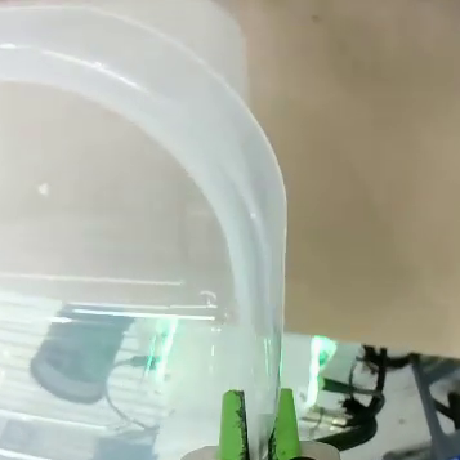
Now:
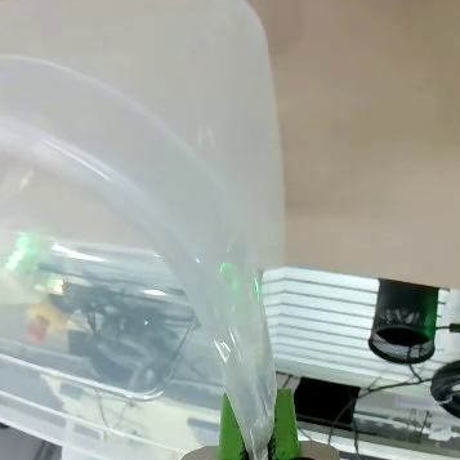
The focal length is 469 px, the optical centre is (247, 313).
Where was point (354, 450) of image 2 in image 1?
out of view
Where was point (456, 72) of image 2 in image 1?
out of view
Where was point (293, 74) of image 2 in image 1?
out of view
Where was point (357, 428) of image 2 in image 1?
out of view
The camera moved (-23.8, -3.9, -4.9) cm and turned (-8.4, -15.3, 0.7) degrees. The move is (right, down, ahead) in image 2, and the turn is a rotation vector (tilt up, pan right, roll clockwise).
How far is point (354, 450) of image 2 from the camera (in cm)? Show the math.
In image 1: out of view, so can't triangulate
Depth ≈ 83.9 cm
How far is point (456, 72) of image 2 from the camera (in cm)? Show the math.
In image 1: out of view, so can't triangulate
Depth ≈ 21.4 cm
